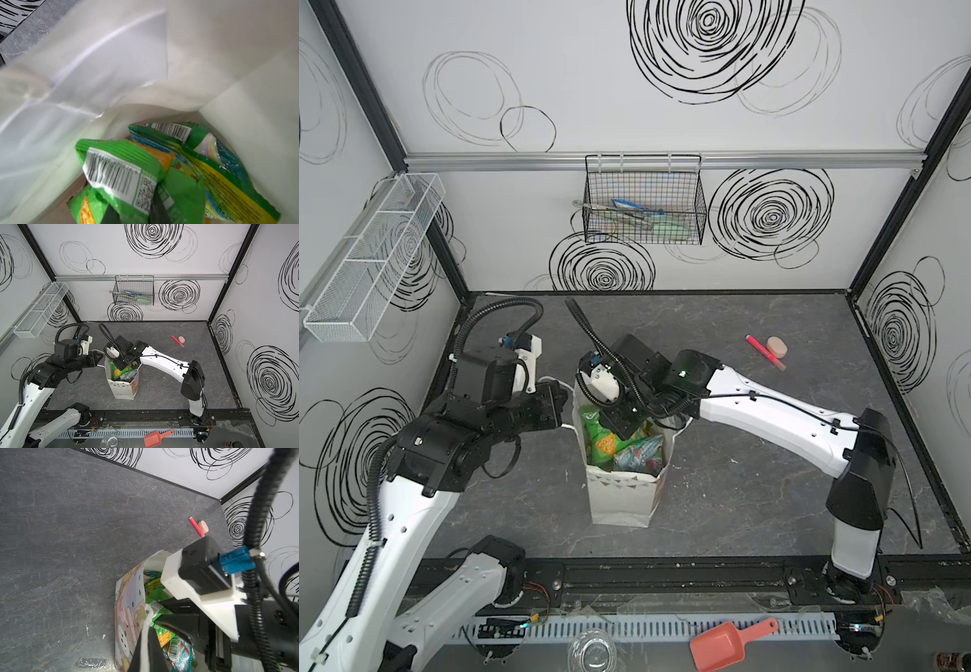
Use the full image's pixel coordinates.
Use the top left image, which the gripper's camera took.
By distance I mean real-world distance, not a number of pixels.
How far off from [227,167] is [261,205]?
0.028m

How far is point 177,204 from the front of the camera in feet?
0.275

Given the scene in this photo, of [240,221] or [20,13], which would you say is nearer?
[240,221]

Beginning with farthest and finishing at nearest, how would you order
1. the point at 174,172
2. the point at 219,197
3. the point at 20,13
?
the point at 20,13 > the point at 219,197 > the point at 174,172

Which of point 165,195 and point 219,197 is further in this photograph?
point 219,197

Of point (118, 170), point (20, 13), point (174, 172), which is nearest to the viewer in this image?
point (118, 170)

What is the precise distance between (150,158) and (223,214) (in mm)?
82

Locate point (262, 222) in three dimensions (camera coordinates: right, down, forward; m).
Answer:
(0.073, 0.068, 0.106)

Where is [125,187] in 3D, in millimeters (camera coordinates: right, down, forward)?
(-12, 33, 70)

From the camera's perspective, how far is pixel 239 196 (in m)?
0.116

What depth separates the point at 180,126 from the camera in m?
0.145

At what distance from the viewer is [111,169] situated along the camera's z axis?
0.072m

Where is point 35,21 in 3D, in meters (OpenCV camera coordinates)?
(-0.277, -0.205, 0.338)

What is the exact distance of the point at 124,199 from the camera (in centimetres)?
6.9

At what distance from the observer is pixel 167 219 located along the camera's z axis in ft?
0.231

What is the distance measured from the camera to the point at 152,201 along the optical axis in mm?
75

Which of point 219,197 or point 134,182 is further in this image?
point 219,197

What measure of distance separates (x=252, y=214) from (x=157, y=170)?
3.11 inches

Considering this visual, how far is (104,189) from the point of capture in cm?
6.9

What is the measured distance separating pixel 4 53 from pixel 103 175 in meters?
0.464

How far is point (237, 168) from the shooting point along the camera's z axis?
0.126 m

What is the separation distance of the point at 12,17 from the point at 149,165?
1.806 ft
